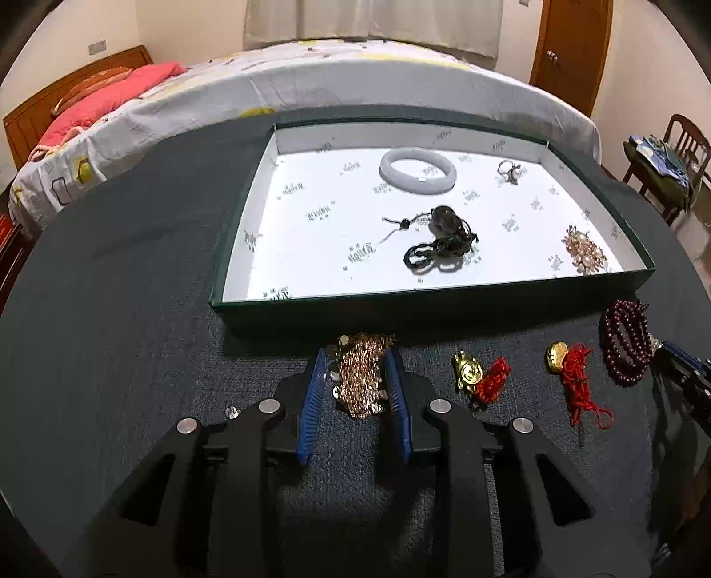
Prompt: Figure out whether point <351, 170> or point <573, 285> is nearer the camera. Reply in plain English.
Response: Point <573, 285> is in front.

Prompt: Length of the straight line joining point <265, 301> and point <584, 335> (m)? Reply in plain English.
Response: Around 0.192 metres, point to point.

Prompt: the camera and point <261, 375> more than 0.2 metres apart?
Response: nope

Prompt: Determine whether point <405, 383> is positioned farther from the camera than point <584, 335>.
Response: nope

Prompt: Point <565, 313> is how far from the camera (m)? Reply in plain English.
Response: I'd estimate 0.143 metres.

Prompt: What's the distance to point <265, 301> from the camera position (m)? Reply in plain English.
Response: 0.106 metres, roughly.

